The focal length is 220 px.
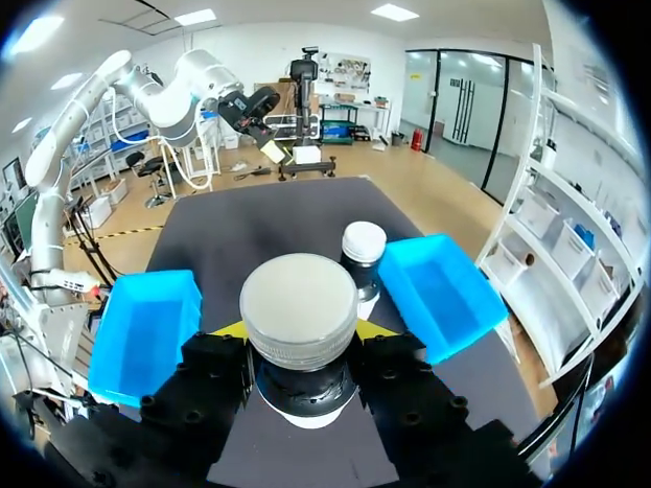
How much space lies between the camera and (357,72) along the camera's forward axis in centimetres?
351.9

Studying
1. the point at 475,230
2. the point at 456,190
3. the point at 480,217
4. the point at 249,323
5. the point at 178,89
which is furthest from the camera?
the point at 456,190

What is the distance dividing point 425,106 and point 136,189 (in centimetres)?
540.8

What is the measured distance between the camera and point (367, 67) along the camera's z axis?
346.8cm

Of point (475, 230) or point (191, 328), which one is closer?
point (191, 328)

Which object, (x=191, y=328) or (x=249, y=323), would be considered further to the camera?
(x=191, y=328)

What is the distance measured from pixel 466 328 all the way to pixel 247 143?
13.708 feet

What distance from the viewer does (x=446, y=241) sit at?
0.422m

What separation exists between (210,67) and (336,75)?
173.06 inches

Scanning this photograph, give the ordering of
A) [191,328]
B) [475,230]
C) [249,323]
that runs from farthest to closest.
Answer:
1. [475,230]
2. [191,328]
3. [249,323]

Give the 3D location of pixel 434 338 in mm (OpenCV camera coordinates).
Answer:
(155, 133, 266)

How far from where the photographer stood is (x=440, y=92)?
311.5 centimetres

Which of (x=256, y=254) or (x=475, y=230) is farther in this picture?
(x=475, y=230)

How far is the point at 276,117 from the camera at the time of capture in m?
3.210

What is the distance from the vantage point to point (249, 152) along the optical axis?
324.0 centimetres

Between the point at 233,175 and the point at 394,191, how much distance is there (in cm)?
199.0

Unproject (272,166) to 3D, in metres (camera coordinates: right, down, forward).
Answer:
(-0.705, -1.034, 2.769)

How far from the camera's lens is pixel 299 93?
6.811 ft

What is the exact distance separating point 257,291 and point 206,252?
1.431 ft

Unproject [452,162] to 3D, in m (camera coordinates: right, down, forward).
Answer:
(2.353, -1.467, 3.363)

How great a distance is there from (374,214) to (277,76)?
412.1 cm

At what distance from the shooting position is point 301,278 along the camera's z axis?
80 millimetres

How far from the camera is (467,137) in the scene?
9.548 ft
